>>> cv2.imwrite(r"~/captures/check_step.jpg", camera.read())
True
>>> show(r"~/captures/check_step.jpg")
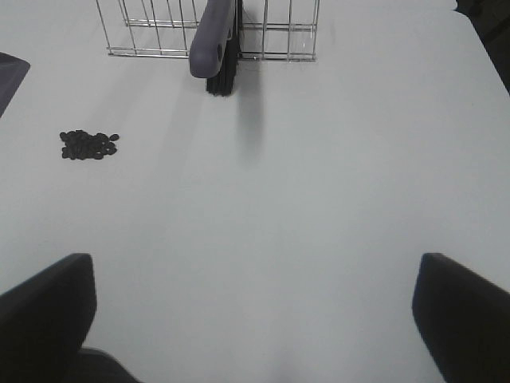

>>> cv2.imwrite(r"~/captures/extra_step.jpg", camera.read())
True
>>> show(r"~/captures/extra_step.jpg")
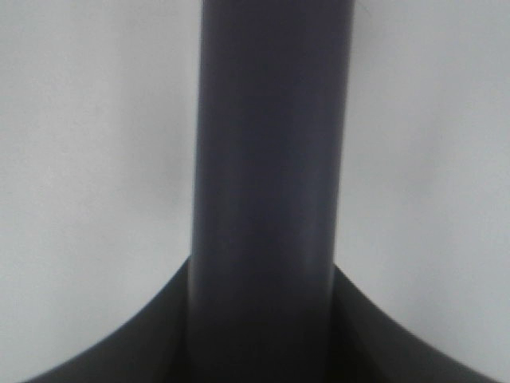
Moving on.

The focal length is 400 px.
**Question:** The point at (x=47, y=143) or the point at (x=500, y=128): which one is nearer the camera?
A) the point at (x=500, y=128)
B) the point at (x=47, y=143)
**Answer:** B) the point at (x=47, y=143)

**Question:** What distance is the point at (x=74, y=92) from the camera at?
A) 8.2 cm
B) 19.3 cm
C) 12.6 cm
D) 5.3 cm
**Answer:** B) 19.3 cm

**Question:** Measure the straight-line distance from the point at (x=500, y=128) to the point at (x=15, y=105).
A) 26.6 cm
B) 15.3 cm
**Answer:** A) 26.6 cm

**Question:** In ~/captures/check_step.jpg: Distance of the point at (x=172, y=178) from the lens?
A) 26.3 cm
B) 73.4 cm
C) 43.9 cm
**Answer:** C) 43.9 cm

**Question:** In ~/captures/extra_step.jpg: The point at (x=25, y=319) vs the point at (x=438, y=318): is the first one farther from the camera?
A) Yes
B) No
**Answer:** B) No

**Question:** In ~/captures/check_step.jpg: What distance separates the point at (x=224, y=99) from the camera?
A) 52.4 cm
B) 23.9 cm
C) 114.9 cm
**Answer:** A) 52.4 cm

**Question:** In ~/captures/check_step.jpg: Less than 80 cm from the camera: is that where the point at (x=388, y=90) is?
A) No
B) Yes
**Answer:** B) Yes

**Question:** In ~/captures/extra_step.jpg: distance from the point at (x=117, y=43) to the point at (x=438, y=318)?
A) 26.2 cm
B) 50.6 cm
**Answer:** A) 26.2 cm

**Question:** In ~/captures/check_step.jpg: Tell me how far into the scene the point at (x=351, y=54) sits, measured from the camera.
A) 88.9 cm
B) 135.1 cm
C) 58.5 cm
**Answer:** C) 58.5 cm

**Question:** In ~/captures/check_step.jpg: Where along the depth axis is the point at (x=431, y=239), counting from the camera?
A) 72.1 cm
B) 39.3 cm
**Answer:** B) 39.3 cm

